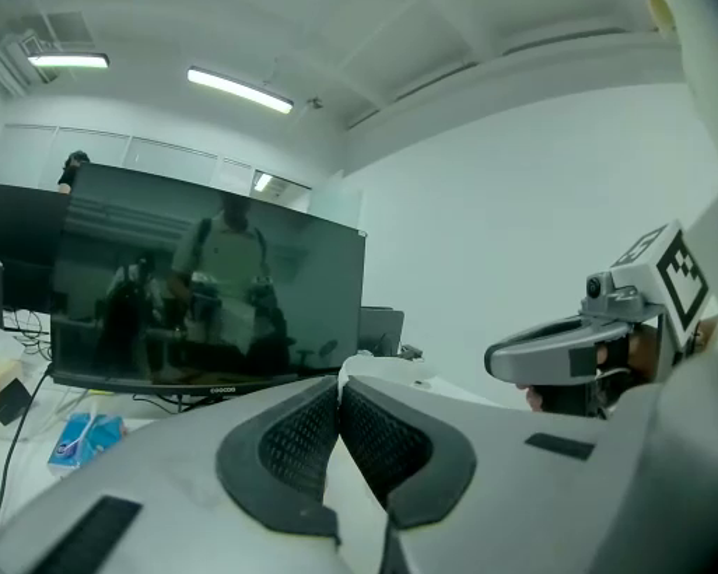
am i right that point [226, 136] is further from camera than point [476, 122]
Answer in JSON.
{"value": true}
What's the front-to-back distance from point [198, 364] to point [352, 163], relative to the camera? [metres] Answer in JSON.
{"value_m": 2.52}
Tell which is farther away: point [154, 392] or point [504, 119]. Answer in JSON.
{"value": "point [504, 119]"}
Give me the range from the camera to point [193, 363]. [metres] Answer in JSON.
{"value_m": 0.28}
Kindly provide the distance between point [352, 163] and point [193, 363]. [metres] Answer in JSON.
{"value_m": 3.21}
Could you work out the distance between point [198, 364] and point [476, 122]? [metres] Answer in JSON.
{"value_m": 2.32}
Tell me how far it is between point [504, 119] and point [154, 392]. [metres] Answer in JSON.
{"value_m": 2.35}
